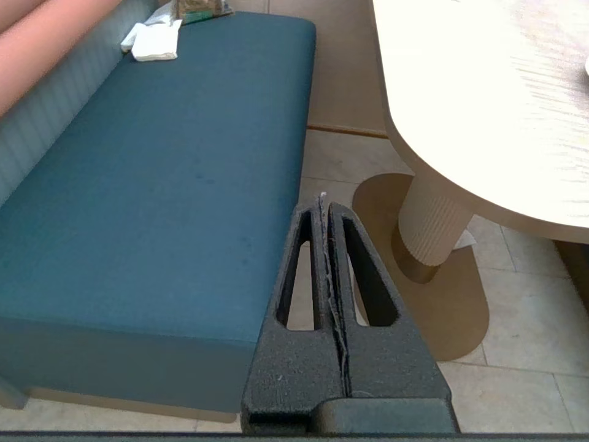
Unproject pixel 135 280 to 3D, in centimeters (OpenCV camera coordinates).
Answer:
(-22.5, 8.5, 55.2)

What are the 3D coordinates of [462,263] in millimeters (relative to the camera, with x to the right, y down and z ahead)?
(514, 133, 1238)

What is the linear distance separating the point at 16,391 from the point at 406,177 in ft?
4.22

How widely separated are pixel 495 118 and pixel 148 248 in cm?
49.2

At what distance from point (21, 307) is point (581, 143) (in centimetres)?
69.0

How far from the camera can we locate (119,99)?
2.860ft

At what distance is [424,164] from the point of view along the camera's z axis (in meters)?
0.37

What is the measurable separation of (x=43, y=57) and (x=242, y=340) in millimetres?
524

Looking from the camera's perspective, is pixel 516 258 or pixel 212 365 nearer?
pixel 212 365

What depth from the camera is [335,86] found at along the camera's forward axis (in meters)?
1.55

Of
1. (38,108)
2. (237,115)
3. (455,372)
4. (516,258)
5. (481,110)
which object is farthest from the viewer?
(516,258)

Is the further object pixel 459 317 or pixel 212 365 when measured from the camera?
pixel 459 317

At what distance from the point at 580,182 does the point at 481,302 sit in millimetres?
863

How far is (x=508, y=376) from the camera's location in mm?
1029

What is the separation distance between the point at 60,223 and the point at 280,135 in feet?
1.46

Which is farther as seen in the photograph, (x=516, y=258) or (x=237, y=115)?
(x=516, y=258)

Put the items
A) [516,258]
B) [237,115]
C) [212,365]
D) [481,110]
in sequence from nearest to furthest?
1. [481,110]
2. [212,365]
3. [237,115]
4. [516,258]

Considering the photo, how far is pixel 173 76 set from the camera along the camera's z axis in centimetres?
96.0

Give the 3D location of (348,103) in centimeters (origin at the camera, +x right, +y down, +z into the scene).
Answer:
(21.1, -46.4, 159.4)

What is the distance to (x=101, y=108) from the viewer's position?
0.84 m

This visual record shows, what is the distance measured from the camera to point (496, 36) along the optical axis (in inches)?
24.10

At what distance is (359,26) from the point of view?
4.513ft

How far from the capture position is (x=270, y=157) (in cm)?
78.1
